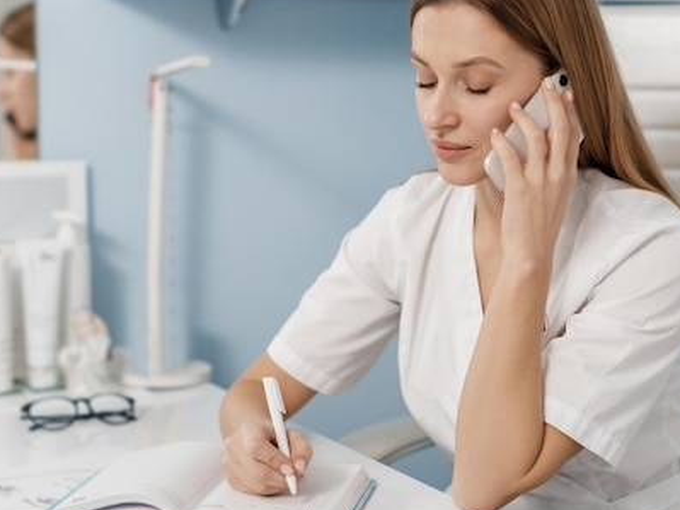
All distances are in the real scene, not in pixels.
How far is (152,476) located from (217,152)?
2.99ft

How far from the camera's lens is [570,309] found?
1530 mm

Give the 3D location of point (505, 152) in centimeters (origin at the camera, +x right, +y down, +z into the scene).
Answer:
(17, -11, 148)

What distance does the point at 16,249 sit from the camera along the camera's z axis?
2.09 meters

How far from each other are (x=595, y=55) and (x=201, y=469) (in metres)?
0.62

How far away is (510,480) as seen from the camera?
4.67 feet

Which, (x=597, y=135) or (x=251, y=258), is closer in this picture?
(x=597, y=135)

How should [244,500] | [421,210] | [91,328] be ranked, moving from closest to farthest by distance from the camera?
1. [244,500]
2. [421,210]
3. [91,328]

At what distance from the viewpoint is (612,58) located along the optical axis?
1.57 m

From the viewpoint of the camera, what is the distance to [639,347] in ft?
4.71

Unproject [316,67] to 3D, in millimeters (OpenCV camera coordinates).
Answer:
(-39, -304, 2308)

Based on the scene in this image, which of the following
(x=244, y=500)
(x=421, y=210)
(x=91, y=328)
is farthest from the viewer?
(x=91, y=328)

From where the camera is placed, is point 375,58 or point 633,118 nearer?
point 633,118

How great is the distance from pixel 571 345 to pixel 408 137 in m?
1.02

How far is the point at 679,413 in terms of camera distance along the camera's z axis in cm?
156

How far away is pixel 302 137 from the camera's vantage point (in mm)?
2318

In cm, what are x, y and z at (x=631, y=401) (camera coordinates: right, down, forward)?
(29, 15, 143)

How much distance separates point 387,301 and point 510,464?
0.37 m

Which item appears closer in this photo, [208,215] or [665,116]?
[665,116]

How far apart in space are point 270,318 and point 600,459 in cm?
90

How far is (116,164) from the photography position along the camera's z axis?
219 centimetres

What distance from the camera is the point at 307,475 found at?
1525 mm

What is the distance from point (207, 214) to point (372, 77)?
36 centimetres
